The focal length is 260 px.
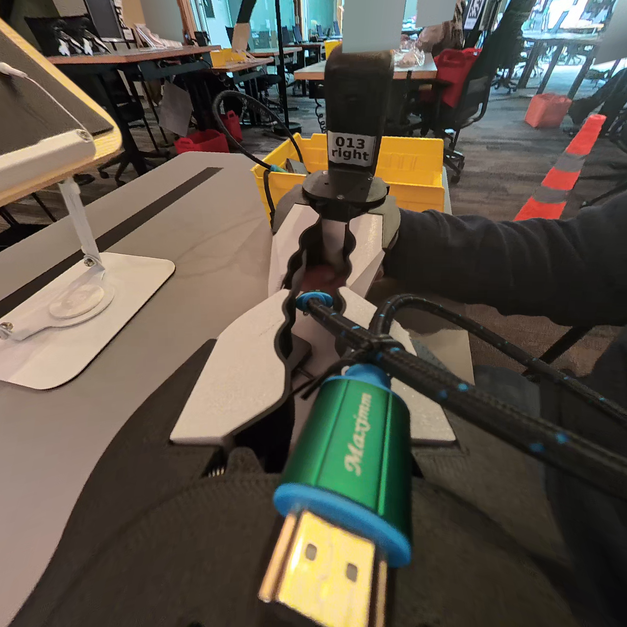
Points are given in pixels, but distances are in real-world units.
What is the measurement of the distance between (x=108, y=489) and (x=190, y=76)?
3.560m

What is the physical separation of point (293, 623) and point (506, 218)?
236.3 cm

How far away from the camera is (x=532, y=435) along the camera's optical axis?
4.4cm

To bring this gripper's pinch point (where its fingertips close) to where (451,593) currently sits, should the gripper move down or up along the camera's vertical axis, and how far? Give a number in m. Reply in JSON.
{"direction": "down", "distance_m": 0.051}

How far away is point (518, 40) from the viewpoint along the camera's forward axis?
391.9 cm

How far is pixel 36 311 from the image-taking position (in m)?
0.345

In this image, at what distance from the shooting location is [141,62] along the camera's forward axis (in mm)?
1785

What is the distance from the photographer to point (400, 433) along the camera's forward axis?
0.051m

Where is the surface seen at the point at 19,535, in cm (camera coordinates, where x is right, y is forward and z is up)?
(-21.7, 19.4, -16.4)

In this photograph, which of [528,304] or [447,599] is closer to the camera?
[447,599]

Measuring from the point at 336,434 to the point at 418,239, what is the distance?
12.04 inches

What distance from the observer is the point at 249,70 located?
3139 millimetres

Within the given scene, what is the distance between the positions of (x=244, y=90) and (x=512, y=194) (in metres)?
3.508

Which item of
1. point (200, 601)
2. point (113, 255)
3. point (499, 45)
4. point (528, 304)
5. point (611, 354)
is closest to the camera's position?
point (200, 601)

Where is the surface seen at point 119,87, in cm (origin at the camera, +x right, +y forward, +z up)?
(-165.6, 224.0, 192.9)

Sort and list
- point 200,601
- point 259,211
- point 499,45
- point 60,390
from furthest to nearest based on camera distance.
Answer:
point 499,45 > point 259,211 > point 60,390 > point 200,601

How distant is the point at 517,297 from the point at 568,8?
7.044 metres

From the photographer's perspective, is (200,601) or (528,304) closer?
(200,601)

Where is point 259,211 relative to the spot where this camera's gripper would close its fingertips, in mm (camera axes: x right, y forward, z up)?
(-109, 388, 196)

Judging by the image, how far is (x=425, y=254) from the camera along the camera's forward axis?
311 millimetres

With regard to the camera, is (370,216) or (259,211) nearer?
(370,216)

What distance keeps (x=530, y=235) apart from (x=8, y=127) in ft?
1.761

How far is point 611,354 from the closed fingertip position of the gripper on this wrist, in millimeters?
273

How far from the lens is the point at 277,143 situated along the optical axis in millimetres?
3203

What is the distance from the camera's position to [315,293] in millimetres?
127

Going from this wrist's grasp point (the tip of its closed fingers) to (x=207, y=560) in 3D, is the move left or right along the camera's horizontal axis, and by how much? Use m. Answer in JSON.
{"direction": "left", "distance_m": 0.017}

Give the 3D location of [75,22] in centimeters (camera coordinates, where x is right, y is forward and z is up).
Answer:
(-156.2, 172.4, 191.0)
